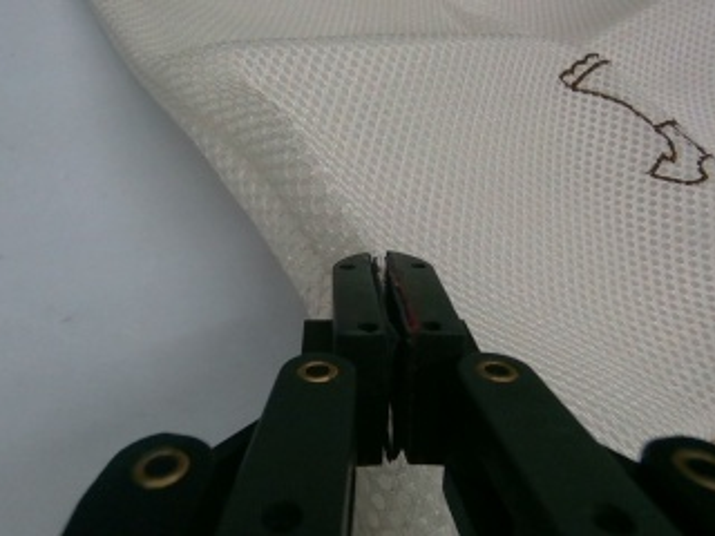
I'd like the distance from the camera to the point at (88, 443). The camera is 121 millimetres from the point at (88, 443).
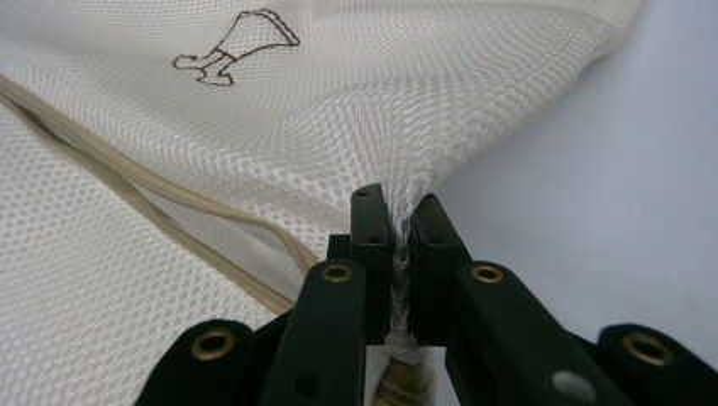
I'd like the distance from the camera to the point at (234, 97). The camera is 193 millimetres from the point at (234, 97).
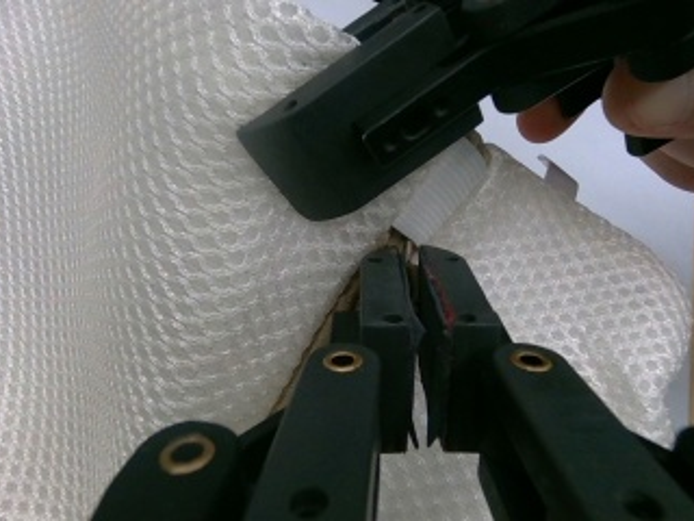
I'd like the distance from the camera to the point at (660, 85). The camera is 89 millimetres from the point at (660, 85).
